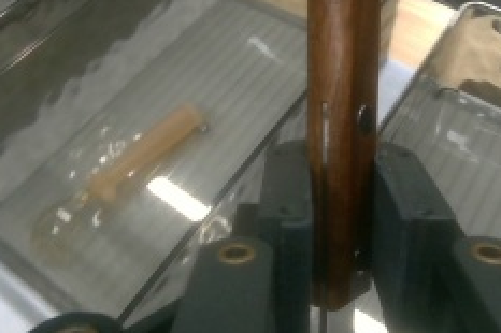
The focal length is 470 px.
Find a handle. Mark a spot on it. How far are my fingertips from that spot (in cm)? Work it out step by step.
Where the fingertips would meet: at (333, 173), depth ~ 11.2 cm
Handle: at (158, 140), depth ~ 29.8 cm
Forward = object depth - fingertip depth = 29.8 - 11.2 = 18.6 cm
Right of the fingertips ~ -9.7 cm
Down from the fingertips ~ -1.0 cm
Distance = sqrt(forward**2 + right**2 + down**2) = sqrt(18.6**2 + (-9.7)**2 + (-1.0)**2) = 21.0 cm
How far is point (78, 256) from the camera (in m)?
0.271
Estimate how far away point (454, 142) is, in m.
0.307
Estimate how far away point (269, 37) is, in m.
0.363
